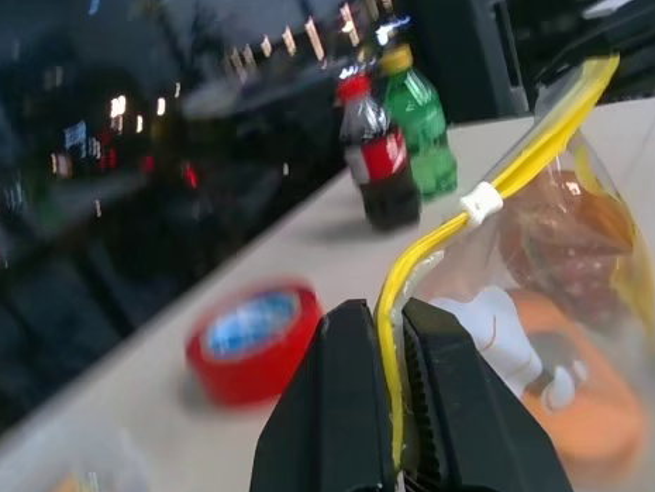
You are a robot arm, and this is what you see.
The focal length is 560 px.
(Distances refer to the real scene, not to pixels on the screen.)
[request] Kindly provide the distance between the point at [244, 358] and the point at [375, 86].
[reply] Approximately 32.6 cm.
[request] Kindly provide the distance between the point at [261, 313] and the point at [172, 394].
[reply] Approximately 10.9 cm.
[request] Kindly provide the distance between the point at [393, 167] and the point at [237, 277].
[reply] Approximately 23.0 cm.
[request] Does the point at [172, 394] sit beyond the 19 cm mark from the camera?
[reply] Yes.
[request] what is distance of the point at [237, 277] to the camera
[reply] Approximately 64.7 cm.
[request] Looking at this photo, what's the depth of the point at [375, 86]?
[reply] Approximately 58.1 cm.
